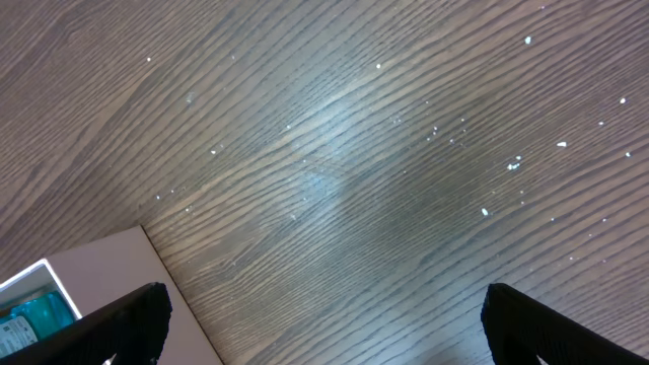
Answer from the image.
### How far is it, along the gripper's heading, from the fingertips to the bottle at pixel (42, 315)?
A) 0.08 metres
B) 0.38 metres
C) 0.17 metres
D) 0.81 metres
C)

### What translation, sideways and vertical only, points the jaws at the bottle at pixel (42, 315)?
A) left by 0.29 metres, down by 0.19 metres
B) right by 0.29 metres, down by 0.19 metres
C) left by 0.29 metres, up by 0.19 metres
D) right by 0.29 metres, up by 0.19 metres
A)

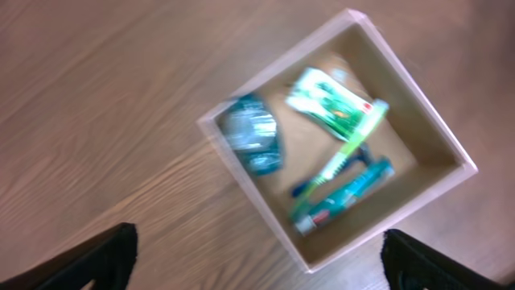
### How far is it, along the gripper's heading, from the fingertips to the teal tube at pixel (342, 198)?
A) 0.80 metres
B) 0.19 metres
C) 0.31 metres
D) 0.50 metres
B)

